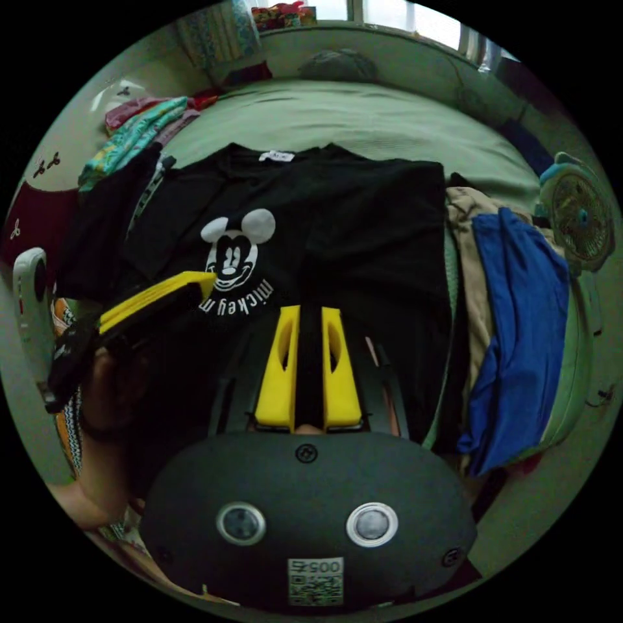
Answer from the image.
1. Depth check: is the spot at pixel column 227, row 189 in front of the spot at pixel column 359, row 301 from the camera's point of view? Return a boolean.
False
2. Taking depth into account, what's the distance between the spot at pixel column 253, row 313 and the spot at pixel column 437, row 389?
~25.0 centimetres
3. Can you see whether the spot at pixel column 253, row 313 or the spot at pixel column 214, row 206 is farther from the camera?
The spot at pixel column 214, row 206
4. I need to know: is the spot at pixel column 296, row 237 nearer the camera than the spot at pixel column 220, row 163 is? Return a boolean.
True
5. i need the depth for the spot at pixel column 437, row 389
~18.1 centimetres
